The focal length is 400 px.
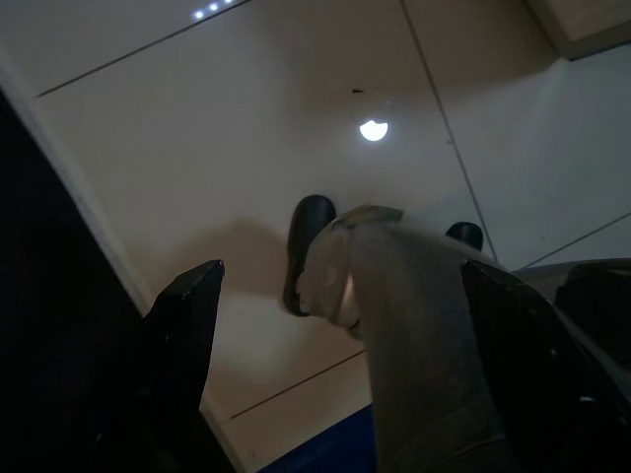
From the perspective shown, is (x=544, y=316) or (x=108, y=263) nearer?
(x=544, y=316)

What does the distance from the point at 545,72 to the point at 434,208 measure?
28.7cm

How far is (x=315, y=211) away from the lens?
23.99 inches

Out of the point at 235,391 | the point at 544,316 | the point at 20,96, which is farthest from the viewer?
the point at 235,391

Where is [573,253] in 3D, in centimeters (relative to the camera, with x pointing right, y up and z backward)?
(45.7, -3.3, -71.8)

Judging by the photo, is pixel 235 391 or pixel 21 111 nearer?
pixel 21 111

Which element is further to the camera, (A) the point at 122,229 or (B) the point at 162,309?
(A) the point at 122,229

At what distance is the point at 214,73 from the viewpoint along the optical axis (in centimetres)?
57.8

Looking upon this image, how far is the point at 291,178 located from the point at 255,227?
92mm

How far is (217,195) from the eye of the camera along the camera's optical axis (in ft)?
1.983

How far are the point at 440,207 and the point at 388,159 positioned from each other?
0.390 ft

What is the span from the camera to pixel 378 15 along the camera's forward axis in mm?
593

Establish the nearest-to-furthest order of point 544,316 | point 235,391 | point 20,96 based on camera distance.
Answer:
point 544,316, point 20,96, point 235,391

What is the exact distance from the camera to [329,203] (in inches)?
24.43

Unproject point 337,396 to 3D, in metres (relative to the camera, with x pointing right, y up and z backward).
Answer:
(0.033, -0.278, -0.692)

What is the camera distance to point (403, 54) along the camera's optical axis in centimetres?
60.8

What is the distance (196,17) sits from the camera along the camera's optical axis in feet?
1.846

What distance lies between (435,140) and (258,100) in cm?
28.2

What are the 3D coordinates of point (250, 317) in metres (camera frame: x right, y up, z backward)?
(-0.108, -0.131, -0.642)

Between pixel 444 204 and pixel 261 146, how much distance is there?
30.8 centimetres

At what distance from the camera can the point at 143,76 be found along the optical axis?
566 mm

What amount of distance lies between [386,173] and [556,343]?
1.898 ft

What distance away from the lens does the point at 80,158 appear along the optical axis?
56.9 cm
